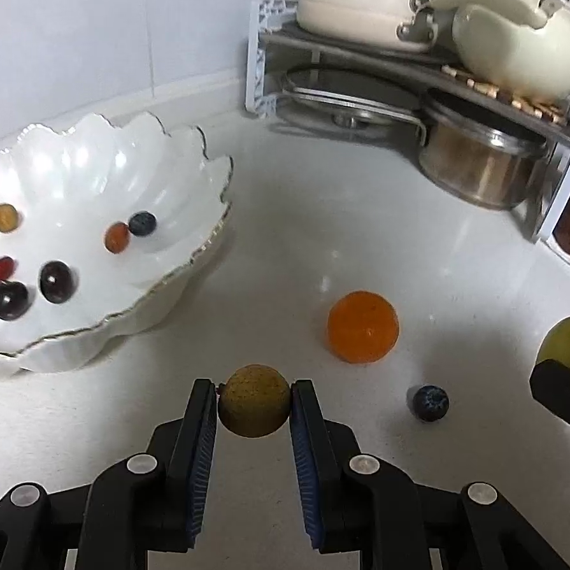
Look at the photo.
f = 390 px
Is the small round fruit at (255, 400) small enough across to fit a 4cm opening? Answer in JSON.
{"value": true}
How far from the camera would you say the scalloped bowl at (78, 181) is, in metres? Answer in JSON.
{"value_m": 0.333}
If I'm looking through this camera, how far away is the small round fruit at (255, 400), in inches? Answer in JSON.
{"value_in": 4.3}
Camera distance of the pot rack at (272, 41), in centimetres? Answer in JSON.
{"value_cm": 39.4}
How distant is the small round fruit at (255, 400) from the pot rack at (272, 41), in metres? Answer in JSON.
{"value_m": 0.433}
